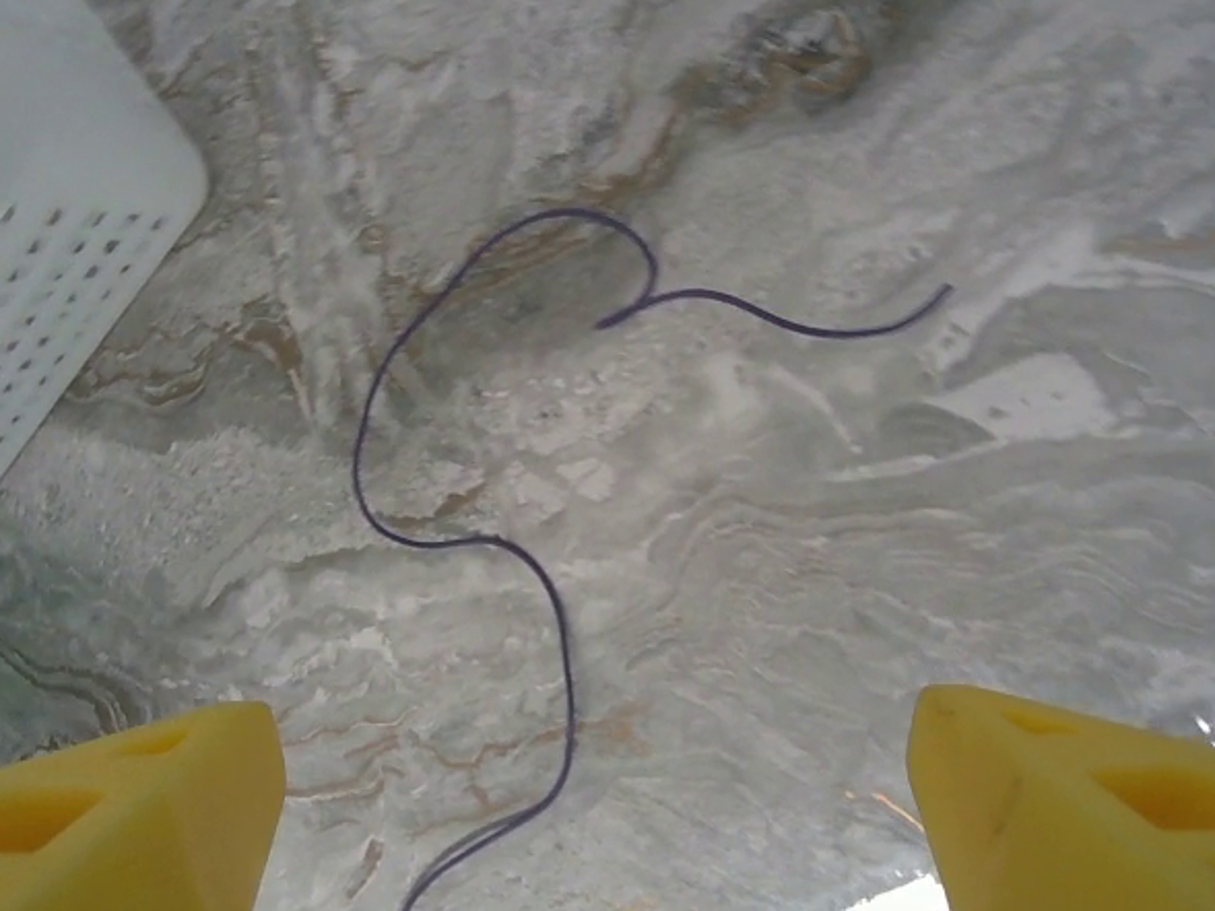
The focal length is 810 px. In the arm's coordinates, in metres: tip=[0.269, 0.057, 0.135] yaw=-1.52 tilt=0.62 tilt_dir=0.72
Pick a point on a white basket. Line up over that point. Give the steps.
White basket: pixel (60, 178)
Spot straight below the gripper: (783, 576)
Error right in the picture ≈ -0.166 m
Error up in the picture ≈ 0.106 m
Picture right, in the arm's axes = (cos(yaw), sin(yaw)) = (cos(-1.52), sin(-1.52)) = (0.051, -0.999)
Picture up, in the arm's axes = (-sin(yaw), cos(yaw)) = (0.999, 0.051)
Move = error right * picture right + error up * picture up = -0.166 * (0.051, -0.999) + 0.106 * (0.999, 0.051) = (0.097, 0.171) m
Goal = tip + move = (0.269, 0.057) + (0.097, 0.171) = (0.366, 0.228) m
Length of the move = sqrt(0.097^2 + 0.171^2) = 0.197 m
Lined up before moving (within 0.02 m)? 0.197 >= 0.02, so no
